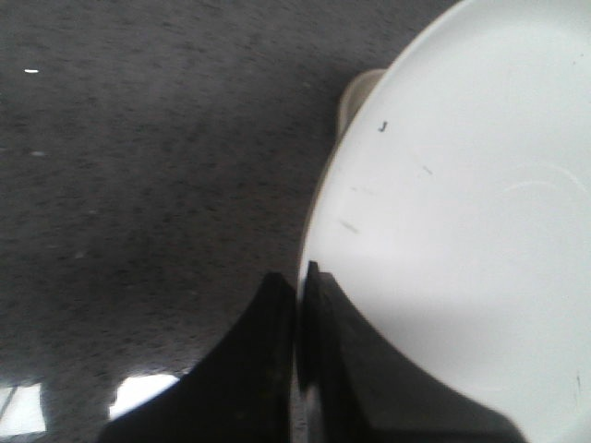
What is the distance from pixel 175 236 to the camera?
24.8cm

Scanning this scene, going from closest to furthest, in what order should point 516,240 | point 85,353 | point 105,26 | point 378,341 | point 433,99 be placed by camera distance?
point 378,341 → point 433,99 → point 516,240 → point 85,353 → point 105,26

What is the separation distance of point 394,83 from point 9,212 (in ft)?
0.64

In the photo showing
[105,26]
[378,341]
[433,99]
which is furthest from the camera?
[105,26]

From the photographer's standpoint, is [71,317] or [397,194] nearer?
[397,194]

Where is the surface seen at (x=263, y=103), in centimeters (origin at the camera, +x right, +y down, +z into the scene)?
(-2.0, -6.0, 28.1)

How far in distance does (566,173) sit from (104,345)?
21.7cm

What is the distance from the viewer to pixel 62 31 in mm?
245

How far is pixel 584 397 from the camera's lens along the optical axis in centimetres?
17.8

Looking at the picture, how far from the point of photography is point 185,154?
0.26 metres

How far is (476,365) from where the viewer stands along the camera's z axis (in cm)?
16.1

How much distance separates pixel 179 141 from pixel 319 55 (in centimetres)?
11.2

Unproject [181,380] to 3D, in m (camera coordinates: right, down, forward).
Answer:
(-0.017, 0.027, 0.069)

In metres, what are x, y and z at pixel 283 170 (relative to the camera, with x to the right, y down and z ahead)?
(-0.008, -0.019, 0.278)

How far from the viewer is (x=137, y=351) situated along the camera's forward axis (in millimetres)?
232

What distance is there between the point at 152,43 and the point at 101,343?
0.17 meters

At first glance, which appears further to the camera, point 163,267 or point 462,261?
point 163,267

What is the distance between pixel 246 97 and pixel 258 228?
81mm

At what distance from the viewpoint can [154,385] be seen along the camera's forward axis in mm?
232

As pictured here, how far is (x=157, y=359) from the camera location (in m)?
0.23

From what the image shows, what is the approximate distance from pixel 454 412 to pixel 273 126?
9.27 inches

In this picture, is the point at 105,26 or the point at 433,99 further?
the point at 105,26

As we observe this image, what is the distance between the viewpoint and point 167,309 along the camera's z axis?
9.47 inches
